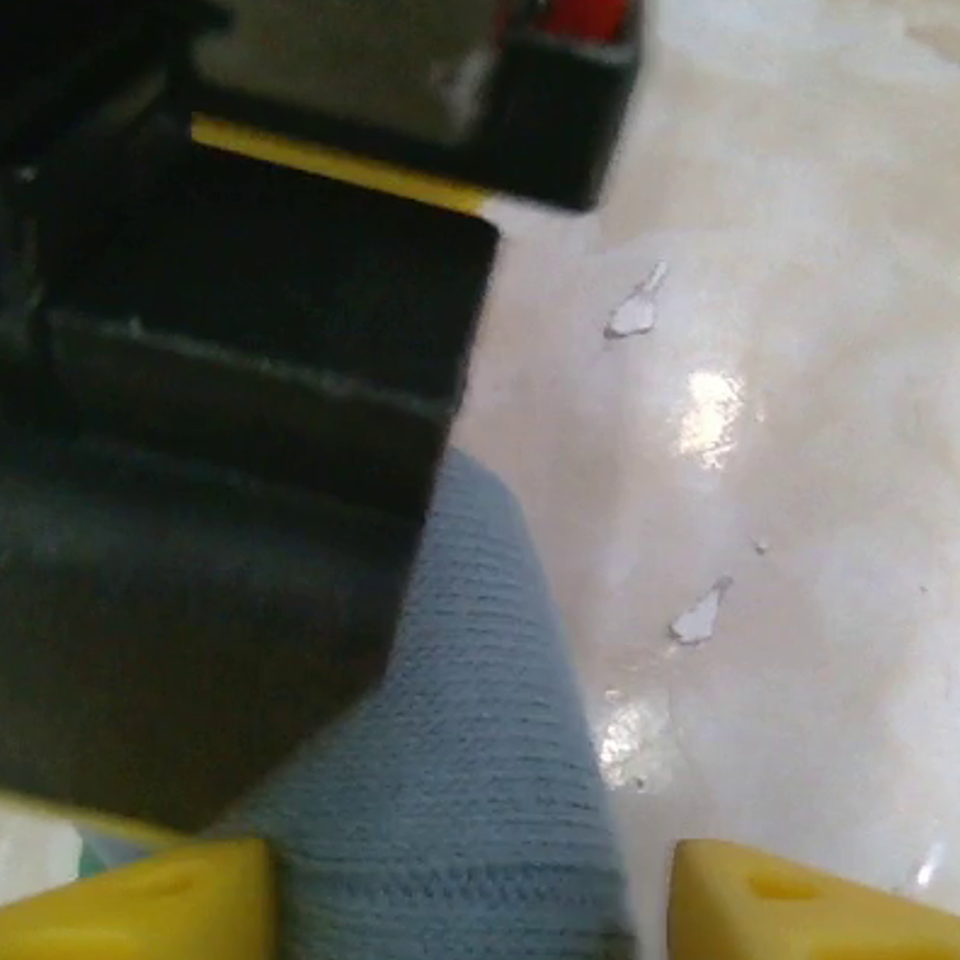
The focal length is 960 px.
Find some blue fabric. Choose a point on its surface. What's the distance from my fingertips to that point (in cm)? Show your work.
Where the fingertips would meet: at (474, 884), depth: about 9.4 cm
Blue fabric: at (459, 934), depth: about 8.4 cm
Forward = object depth - fingertip depth = 8.4 - 9.4 = -1.0 cm
Right of the fingertips: about -0.1 cm
Down from the fingertips: about 0.1 cm
Distance = sqrt(forward^2 + right^2 + down^2) = sqrt((-1.0)^2 + (-0.1)^2 + 0.1^2) = 1.0 cm
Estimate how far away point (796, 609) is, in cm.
13.8
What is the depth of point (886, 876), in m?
0.12
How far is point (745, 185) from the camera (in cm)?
16.2
